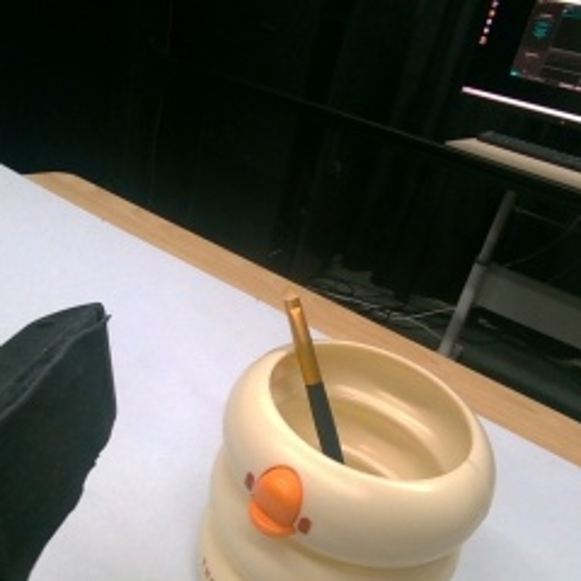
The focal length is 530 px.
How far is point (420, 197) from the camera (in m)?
2.026
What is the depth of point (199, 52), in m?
1.486
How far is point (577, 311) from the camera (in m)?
1.586
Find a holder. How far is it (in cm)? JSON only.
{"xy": [359, 482], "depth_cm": 16.0}
